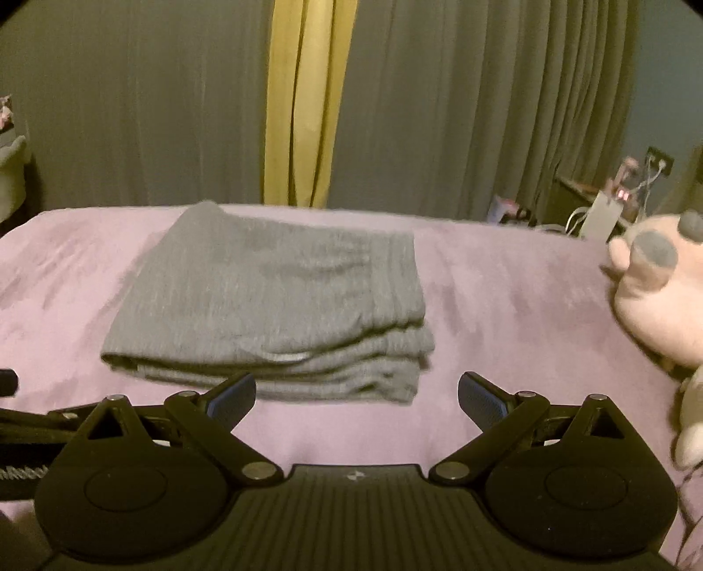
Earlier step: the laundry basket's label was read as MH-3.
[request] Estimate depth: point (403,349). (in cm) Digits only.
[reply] 29.4
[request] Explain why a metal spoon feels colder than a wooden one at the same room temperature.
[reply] Metal conducts heat away from your hand faster than wood does.
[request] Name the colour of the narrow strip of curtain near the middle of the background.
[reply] The narrow strip of curtain is yellow.
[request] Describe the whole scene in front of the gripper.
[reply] A folded grey fabric item lies on a bed with a pinkish-purple cover, with a black gripper in the foreground. Long curtains hang behind the bed. Plush toys sit at the right edge, near a bedside surface with some small items and white cables.
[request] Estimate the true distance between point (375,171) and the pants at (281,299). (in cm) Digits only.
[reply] 100.6
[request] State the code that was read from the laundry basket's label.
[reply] MH-3
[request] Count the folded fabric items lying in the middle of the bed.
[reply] Just one
